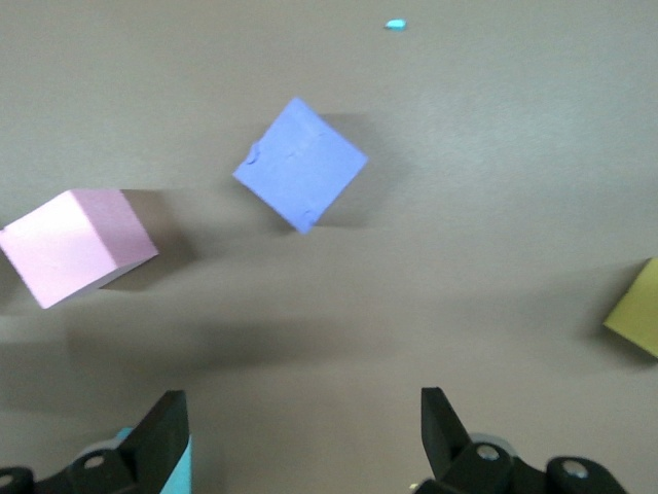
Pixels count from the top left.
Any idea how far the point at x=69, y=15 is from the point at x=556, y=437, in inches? About 19.9 in
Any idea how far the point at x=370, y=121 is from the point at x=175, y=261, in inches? About 7.4 in
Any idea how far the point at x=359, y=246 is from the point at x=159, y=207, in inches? About 6.3 in
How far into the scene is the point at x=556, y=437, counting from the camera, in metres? About 0.325 m
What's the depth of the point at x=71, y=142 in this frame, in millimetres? About 309 mm
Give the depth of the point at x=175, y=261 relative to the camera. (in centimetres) About 31.7 cm
